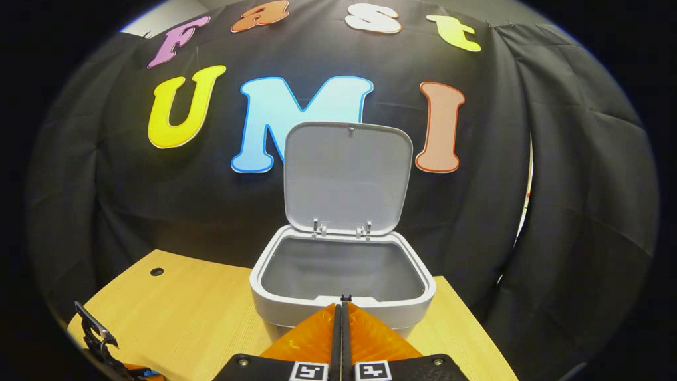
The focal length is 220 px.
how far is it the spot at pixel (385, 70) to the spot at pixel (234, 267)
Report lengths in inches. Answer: 32.2 inches
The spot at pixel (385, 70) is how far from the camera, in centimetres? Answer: 47.9 centimetres
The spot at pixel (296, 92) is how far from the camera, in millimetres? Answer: 480 millimetres
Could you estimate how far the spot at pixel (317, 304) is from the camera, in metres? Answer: 0.164 metres
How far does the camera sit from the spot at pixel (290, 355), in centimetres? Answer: 6.6 centimetres
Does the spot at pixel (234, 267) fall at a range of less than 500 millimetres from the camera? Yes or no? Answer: No
